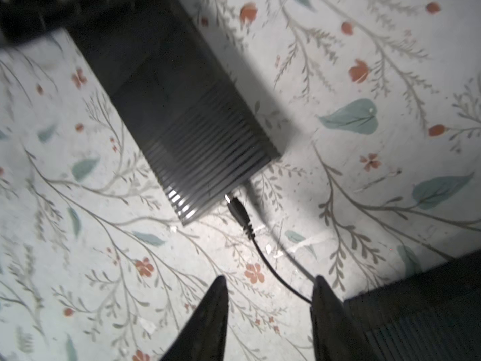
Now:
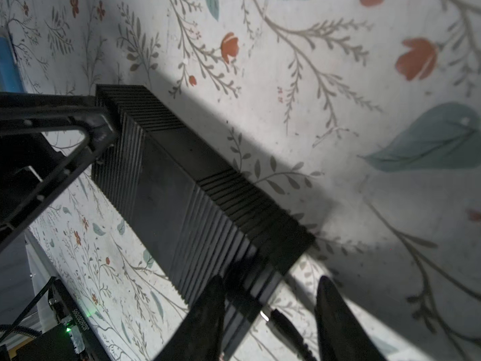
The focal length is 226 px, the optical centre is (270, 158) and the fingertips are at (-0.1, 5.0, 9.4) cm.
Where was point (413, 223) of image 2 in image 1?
[334, 160]
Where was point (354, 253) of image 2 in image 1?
[296, 176]
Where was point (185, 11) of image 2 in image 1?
out of view
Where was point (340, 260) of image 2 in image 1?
[285, 180]
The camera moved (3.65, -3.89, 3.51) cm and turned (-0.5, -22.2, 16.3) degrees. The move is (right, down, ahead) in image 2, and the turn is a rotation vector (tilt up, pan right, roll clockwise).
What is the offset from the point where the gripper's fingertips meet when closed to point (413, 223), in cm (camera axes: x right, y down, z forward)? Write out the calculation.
In image 1: (334, 160)
Lens distortion: small
Corrected for the turn = (334, 160) rotated by (0.5, 22.2, -16.3) degrees = (442, 122)
Parallax in y = 122 - 223 = -101 px
Pixels from centre = 122 - 158 = -36 px
Depth = (focal length * move down - pixels from centre * move ahead) / parallax = (226 * (-3.89) - (-36) * 3.51) / (-101) = (-879.14 - (-126.36)) / (-101) = -752.78 / (-101) = 7.5 cm
Right of the camera = (x - centre x) * depth / focal length = (413 - 270) * 7.5 / 226 = 4.7 cm
Down from the camera = (y - centre y) * depth / focal length = (223 - 158) * 7.5 / 226 = 2.2 cm
Offset = (right, down, depth) - fingertips = (4.7, 2.2, 7.5) - (-0.1, 5.0, 9.4) = (4.8, -2.8, -1.9) cm
Would the fingertips close on that exact spot? no
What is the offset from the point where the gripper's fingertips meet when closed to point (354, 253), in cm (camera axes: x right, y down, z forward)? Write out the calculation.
In image 1: (296, 176)
Lens distortion: small
Corrected for the turn = (296, 176) rotated by (0.5, 22.2, -16.3) degrees = (397, 154)
Parallax in y = 154 - 253 = -99 px
Pixels from centre = 154 - 158 = -4 px
Depth = (focal length * move down - pixels from centre * move ahead) / parallax = (226 * (-3.89) - (-4) * 3.51) / (-99) = (-879.14 - (-14.04)) / (-99) = -865.1 / (-99) = 8.7 cm
Right of the camera: about 3.3 cm
Down from the camera: about 3.4 cm
Offset = (right, down, depth) - fingertips = (3.3, 3.4, 8.7) - (-0.1, 5.0, 9.4) = (3.4, -1.6, -0.7) cm
Would the fingertips close on that exact spot? maybe
